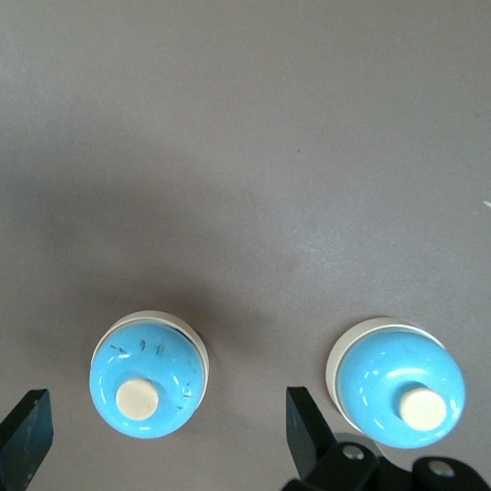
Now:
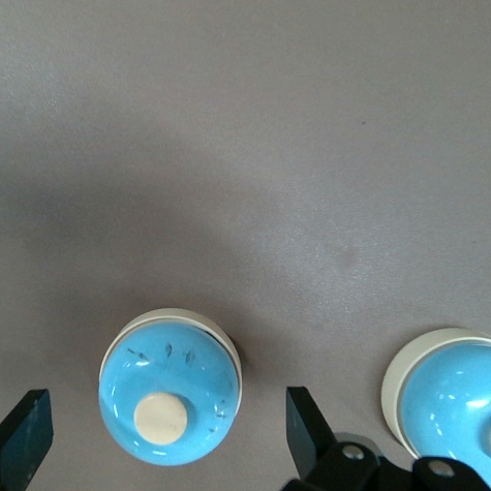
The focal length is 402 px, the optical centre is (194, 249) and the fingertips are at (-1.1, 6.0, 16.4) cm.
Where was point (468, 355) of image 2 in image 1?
[389, 339]
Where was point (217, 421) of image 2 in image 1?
[185, 400]
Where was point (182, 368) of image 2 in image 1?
[154, 359]
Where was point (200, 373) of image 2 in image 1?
[168, 362]
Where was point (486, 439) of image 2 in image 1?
[397, 405]
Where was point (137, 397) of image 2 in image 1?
[119, 383]
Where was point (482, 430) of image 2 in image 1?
[394, 398]
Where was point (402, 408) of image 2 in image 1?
[338, 384]
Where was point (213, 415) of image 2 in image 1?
[180, 395]
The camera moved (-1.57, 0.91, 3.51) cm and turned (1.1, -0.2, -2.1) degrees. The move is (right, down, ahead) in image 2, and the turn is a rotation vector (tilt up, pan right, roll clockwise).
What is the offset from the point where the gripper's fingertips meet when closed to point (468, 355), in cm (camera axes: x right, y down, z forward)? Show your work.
In image 1: (389, 339)
Lens distortion: small
Corrected for the turn = (389, 339) rotated by (-1.1, 0.2, 2.1) degrees = (388, 354)
Parallax in x = 388 - 468 = -80 px
Pixels from centre = 388 - 194 = 194 px
Depth = (focal length × move right - pixels from centre × move ahead) / parallax = (402 × (-1.57) - 194 × 3.51) / (-80) = (-631.14 - 680.94) / (-80) = -1312.08 / (-80) = 16.4 cm
Right of the camera = (x - centre x) × depth / focal length = (468 - 194) × 16.4 / 402 = 11.2 cm
Down from the camera = (y - centre y) × depth / focal length = (355 - 249) × 16.4 / 402 = 4.3 cm
Offset = (right, down, depth) - fingertips = (11.2, 4.3, 16.4) - (-1.1, 6.0, 16.4) = (12.3, -1.7, 0.0) cm
Between the fingers? no
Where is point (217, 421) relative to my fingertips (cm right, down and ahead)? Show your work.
In image 1: (185, 400)
Lens distortion: small
Corrected for the turn = (185, 400) rotated by (-1.1, 0.2, 2.1) degrees = (181, 408)
Parallax in x = 181 - 217 = -36 px
Pixels from centre = 181 - 194 = -13 px
Depth = (focal length × move right - pixels from centre × move ahead) / parallax = (402 × (-1.57) - (-13) × 3.51) / (-36) = (-631.14 - (-45.63)) / (-36) = -585.51 / (-36) = 16.3 cm
Right of the camera = (x - centre x) × depth / focal length = (217 - 194) × 16.3 / 402 = 0.9 cm
Down from the camera = (y - centre y) × depth / focal length = (421 - 249) × 16.3 / 402 = 7.0 cm
Offset = (right, down, depth) - fingertips = (0.9, 7.0, 16.3) - (-1.1, 6.0, 16.4) = (2.0, 1.0, -0.1) cm
Between the fingers? yes
